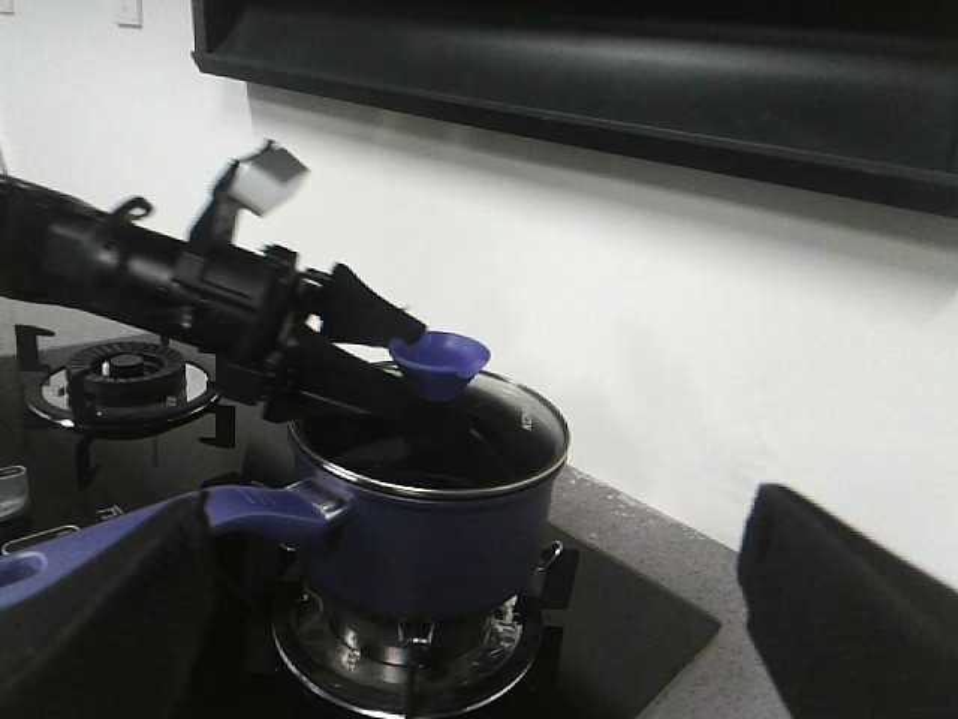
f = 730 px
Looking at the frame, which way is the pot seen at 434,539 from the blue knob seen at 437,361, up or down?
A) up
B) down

B)

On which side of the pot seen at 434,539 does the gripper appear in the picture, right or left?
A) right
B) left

A)

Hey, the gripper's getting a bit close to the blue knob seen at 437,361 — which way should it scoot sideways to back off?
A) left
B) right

B)

